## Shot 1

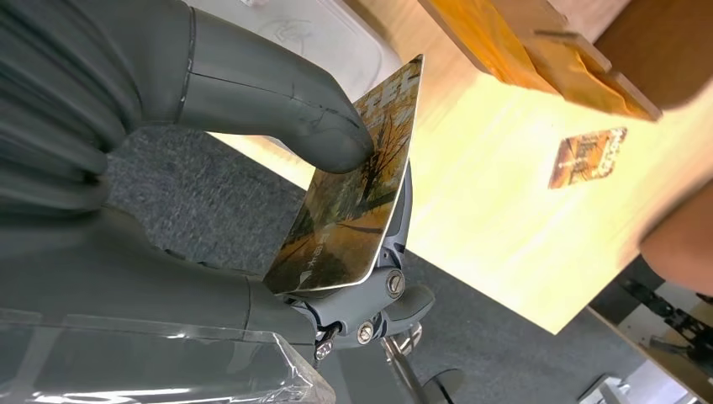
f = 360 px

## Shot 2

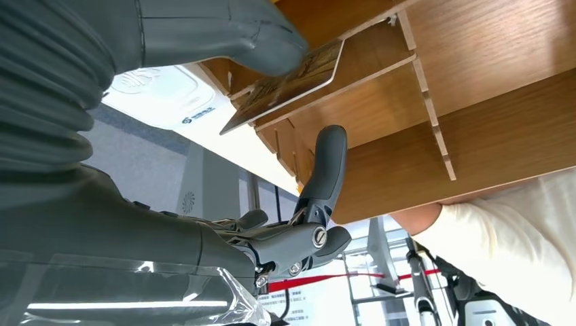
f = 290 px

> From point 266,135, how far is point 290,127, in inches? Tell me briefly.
About 1.6 inches.
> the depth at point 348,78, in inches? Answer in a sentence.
That's 5.1 inches.
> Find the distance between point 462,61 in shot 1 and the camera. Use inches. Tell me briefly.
Somewhere near 9.0 inches.
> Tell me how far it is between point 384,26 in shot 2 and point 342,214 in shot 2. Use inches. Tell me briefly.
4.8 inches
